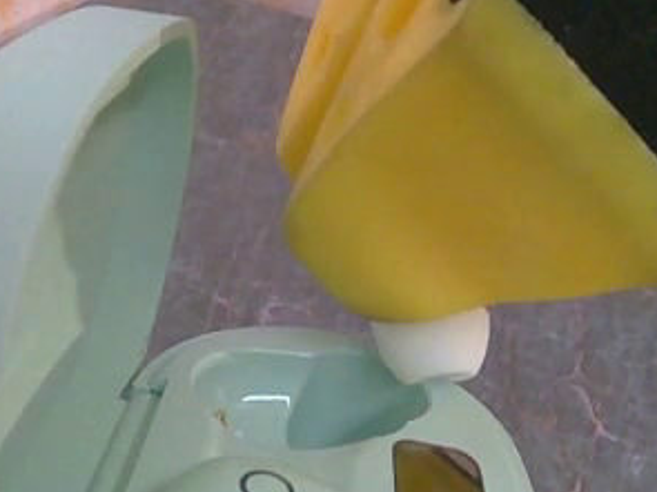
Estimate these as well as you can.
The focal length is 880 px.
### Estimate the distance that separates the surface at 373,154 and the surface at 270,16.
0.765m

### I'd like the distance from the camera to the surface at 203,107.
0.677m

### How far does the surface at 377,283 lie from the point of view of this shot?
0.087m

